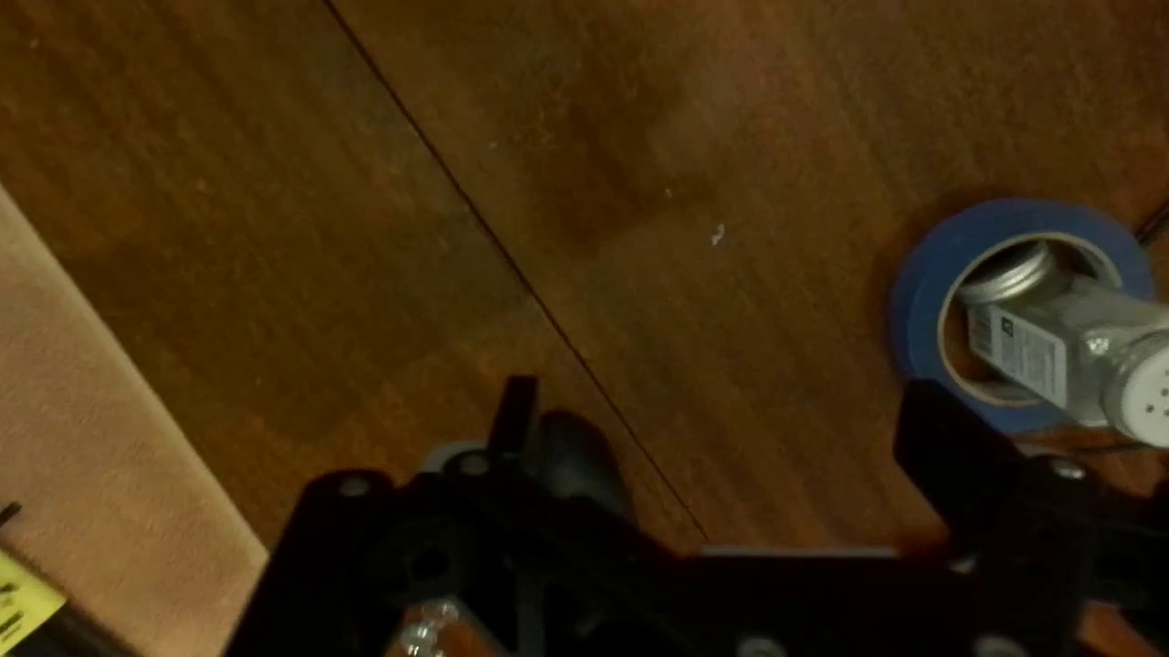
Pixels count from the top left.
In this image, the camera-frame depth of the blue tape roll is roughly 306 mm.
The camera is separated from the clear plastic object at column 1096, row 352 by 251 mm.
